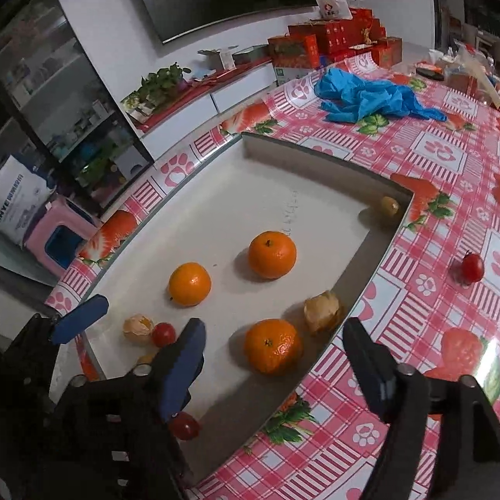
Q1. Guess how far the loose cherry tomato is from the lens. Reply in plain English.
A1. Depth: 148 mm.

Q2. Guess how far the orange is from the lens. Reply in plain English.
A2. Depth: 140 mm.

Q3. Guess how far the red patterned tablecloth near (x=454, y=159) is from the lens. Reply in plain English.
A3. Depth: 223 mm.

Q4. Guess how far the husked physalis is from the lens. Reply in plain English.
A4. Depth: 152 mm.

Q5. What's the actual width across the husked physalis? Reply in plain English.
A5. That'd be about 27 mm.

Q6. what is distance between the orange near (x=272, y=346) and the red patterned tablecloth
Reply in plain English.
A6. Looks like 313 mm.

